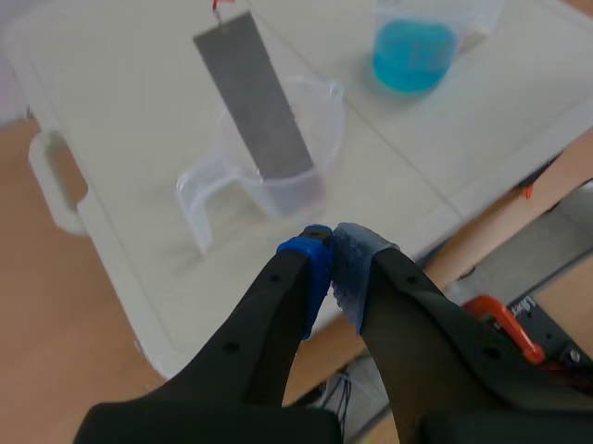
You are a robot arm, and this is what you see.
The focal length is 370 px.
Operator: depth check: the spot at pixel (x=157, y=337) beyond the spot at pixel (x=538, y=251)?
Robot: no
Operator: Which sits in front relative to the camera, the spot at pixel (x=452, y=313) or the spot at pixel (x=242, y=224)?
Robot: the spot at pixel (x=452, y=313)
Operator: Estimate how far from the lens the spot at pixel (x=138, y=105) is.
Robot: roughly 38.4 centimetres
Operator: Find the depth of the spot at pixel (x=410, y=141).
Robot: roughly 33.8 centimetres
Operator: How much distance lies between the spot at pixel (x=538, y=251) and the spot at pixel (x=410, y=141), point to point?
Robot: roughly 113.5 centimetres
Operator: The spot at pixel (x=468, y=96) is how far from the camera?
Robot: roughly 35.4 centimetres
